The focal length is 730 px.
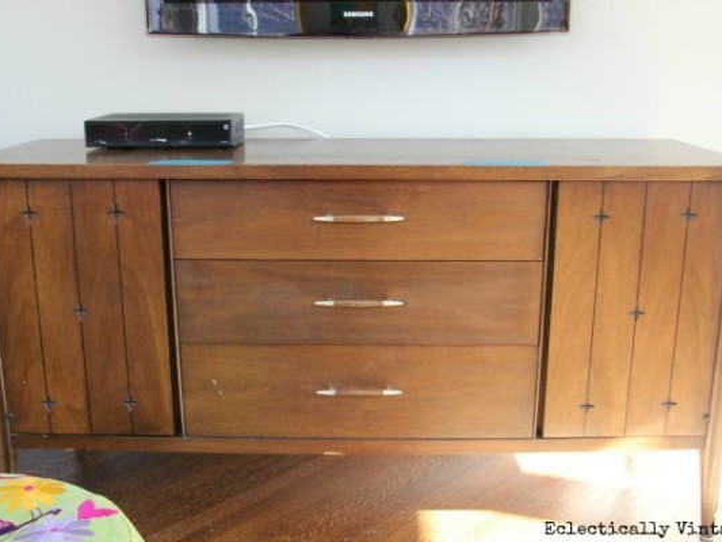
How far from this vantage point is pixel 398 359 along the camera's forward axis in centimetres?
145

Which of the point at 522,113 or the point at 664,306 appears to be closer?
the point at 664,306

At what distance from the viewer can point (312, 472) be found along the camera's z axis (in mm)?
1756

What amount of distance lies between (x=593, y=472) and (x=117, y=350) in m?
1.14

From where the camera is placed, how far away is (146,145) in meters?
1.54

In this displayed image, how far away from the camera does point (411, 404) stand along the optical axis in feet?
4.82

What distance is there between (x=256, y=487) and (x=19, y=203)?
31.9 inches

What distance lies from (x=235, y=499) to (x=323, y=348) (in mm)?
463

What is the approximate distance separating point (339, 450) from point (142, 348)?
45 centimetres

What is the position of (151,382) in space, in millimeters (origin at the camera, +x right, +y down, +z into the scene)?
(-423, 225, 1468)

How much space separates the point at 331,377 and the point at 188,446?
1.09ft

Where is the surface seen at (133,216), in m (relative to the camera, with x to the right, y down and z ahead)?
(-0.43, -0.10, 1.39)

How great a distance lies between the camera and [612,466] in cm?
179

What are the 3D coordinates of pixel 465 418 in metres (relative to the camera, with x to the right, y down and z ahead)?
(0.21, 0.30, 1.48)

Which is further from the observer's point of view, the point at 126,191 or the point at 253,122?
the point at 253,122

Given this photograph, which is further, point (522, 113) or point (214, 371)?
point (522, 113)

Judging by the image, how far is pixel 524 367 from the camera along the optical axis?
146 cm

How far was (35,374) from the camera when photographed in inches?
58.1

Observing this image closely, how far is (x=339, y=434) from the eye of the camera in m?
1.49

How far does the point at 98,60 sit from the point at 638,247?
52.3 inches

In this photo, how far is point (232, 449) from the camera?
4.91ft
